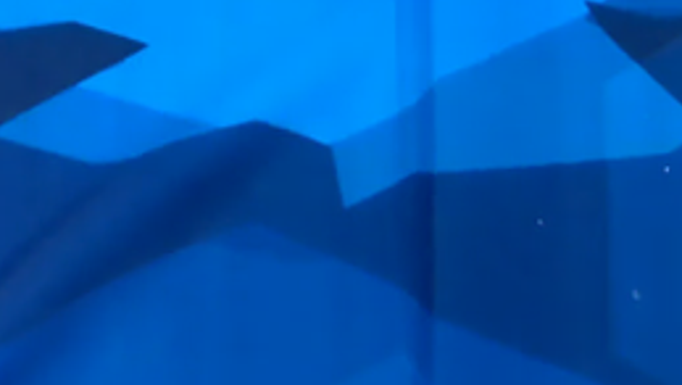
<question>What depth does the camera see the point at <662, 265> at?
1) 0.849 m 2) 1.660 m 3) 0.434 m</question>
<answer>3</answer>
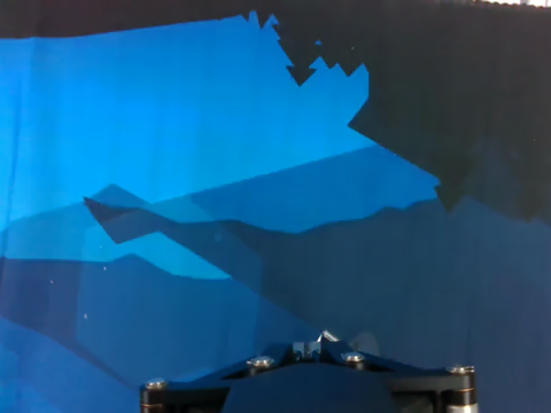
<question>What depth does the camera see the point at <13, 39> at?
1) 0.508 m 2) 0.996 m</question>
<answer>1</answer>
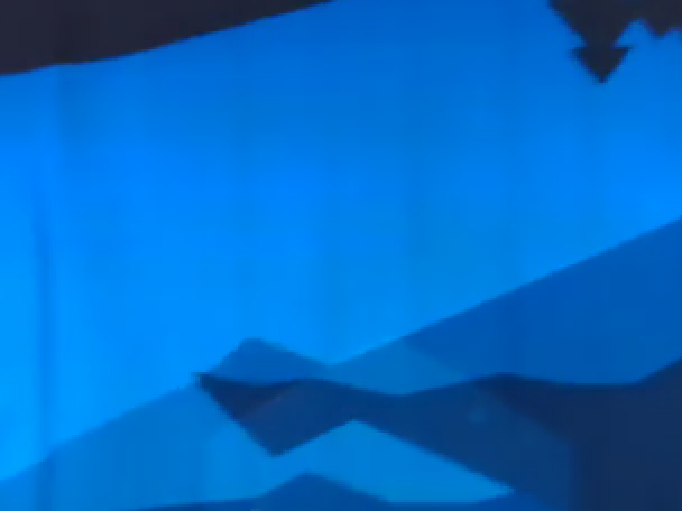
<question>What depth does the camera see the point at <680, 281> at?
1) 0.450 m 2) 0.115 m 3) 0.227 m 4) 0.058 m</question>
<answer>1</answer>
